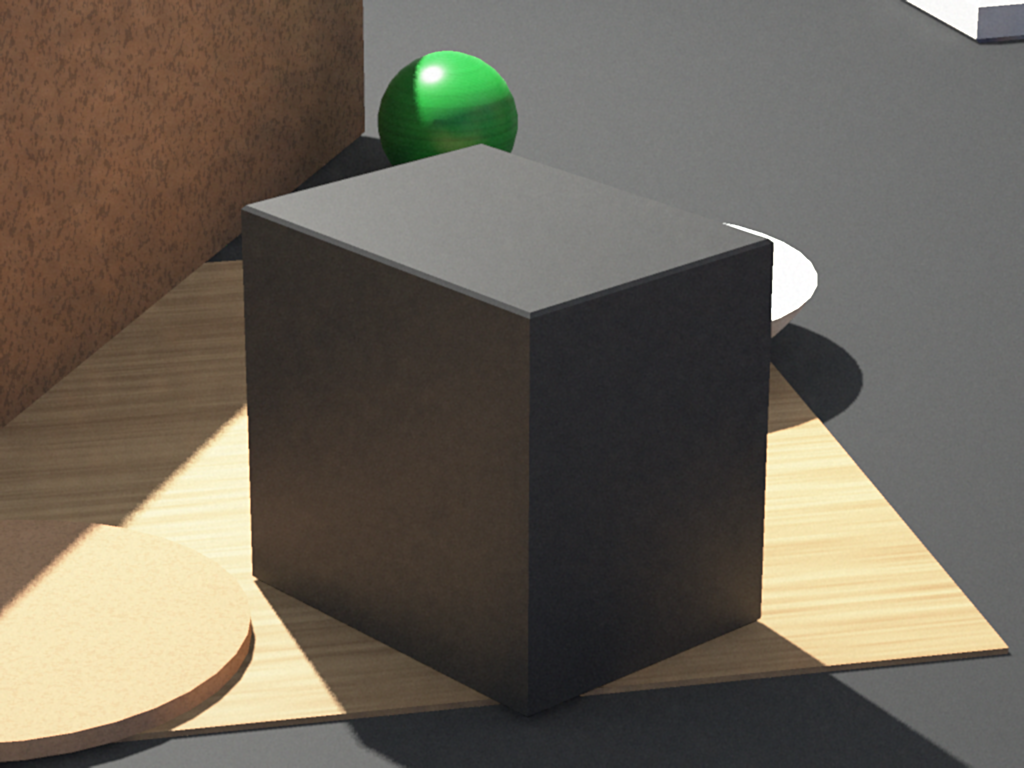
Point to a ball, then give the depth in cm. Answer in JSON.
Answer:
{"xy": [445, 108], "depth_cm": 86.0}

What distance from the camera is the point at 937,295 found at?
805 millimetres

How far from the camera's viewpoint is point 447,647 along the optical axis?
0.594 metres

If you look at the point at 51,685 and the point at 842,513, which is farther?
the point at 842,513

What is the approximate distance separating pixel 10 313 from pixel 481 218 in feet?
0.512

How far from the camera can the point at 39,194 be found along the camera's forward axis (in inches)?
28.36

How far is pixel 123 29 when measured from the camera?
756mm

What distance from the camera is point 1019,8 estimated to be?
1.036 metres

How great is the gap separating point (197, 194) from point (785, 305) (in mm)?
163

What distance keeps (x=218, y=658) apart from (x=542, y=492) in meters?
0.076

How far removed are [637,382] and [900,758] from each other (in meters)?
0.084

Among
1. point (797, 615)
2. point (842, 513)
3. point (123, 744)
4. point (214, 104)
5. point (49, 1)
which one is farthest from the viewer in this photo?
point (214, 104)

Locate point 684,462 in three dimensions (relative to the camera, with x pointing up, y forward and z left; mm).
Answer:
(-15, 591, -33)

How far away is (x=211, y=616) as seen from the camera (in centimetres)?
61.3

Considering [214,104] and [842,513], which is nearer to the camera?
[842,513]

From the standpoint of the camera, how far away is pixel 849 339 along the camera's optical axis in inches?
30.50

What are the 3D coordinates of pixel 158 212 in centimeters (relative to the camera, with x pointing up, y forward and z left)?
(4.4, 78.9, 9.0)

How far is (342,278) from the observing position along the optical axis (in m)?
0.590
